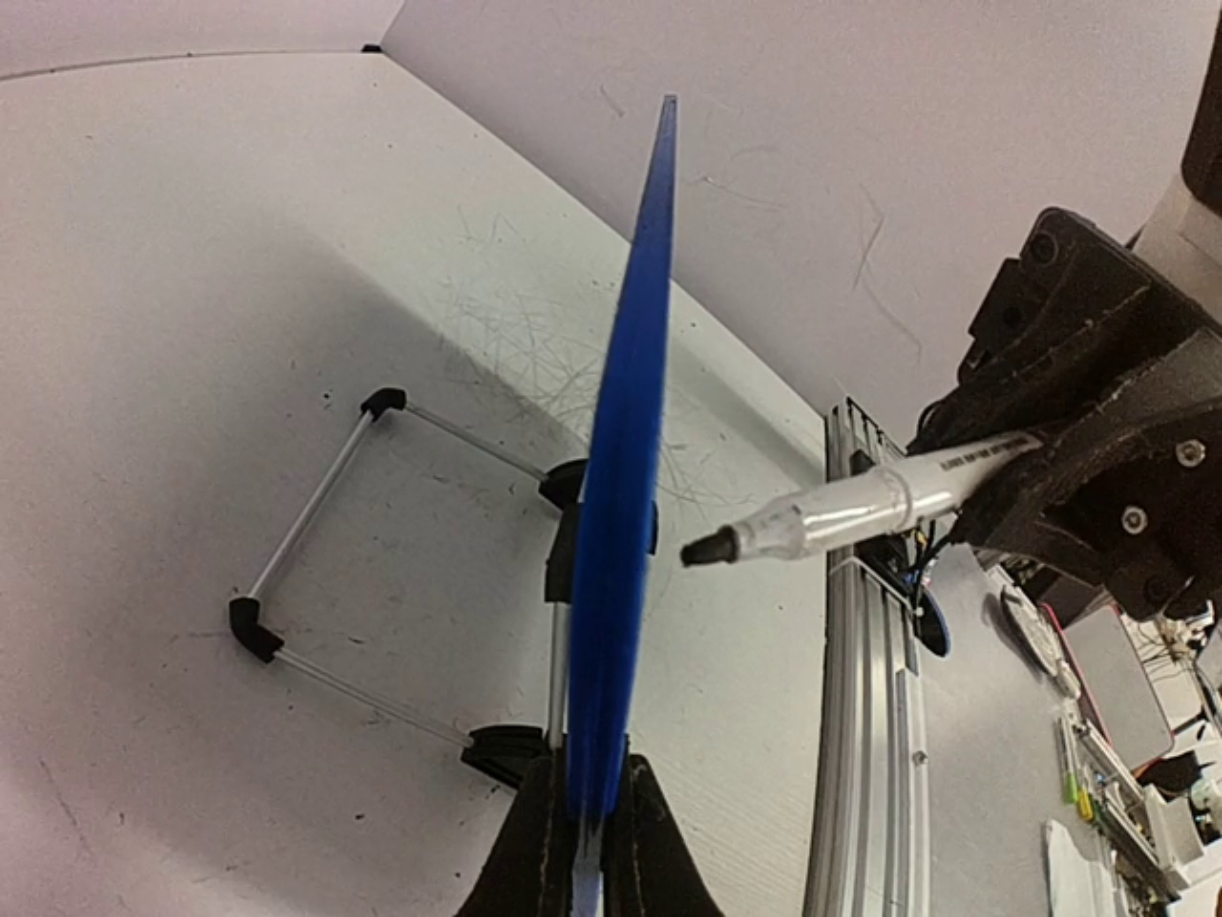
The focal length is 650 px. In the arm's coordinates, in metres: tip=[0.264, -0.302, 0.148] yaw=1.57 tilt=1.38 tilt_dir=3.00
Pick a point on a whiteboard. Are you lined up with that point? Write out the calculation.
Whiteboard: at (627, 478)
Where the gripper would land, going straight down: (346, 887)
Gap right in the picture ≈ -0.034 m (as if seen from straight overhead; perspective puts the point's pixel right of the landing spot)
Gap up in the picture ≈ 0.000 m
Picture right, in the arm's axes = (cos(yaw), sin(yaw)) = (cos(1.57), sin(1.57)) = (0.001, 1.000)
Picture up, in the arm's axes = (-sin(yaw), cos(yaw)) = (-1.000, 0.001)
Move = gap right · picture right + gap up · picture up = -0.034 · (0.001, 1.000) + 0.000 · (-1.000, 0.001) = (0.000, -0.034) m
New position = tip + move = (0.264, -0.302) + (0.000, -0.034) = (0.264, -0.336) m
Distance to move = √(0.000² + (-0.034)²) = 0.034 m
Lined up (within 0.02 m)? 0.034 ≥ 0.02, so no
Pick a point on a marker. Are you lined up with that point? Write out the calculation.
Marker: at (860, 512)
Where the gripper would land, going straight down: (346, 887)
Gap right in the picture ≈ 0.005 m
Gap up in the picture ≈ 0.017 m
Picture right, in the arm's axes = (cos(yaw), sin(yaw)) = (cos(1.57), sin(1.57)) = (0.001, 1.000)
Picture up, in the arm's axes = (-sin(yaw), cos(yaw)) = (-1.000, 0.001)
Move = gap right · picture right + gap up · picture up = 0.005 · (0.001, 1.000) + 0.017 · (-1.000, 0.001) = (-0.017, 0.005) m
New position = tip + move = (0.264, -0.302) + (-0.017, 0.005) = (0.247, -0.297) m
Distance to move = √((-0.017)² + 0.005²) = 0.018 m
Lined up (within 0.02 m)? 0.018 < 0.02, so yes
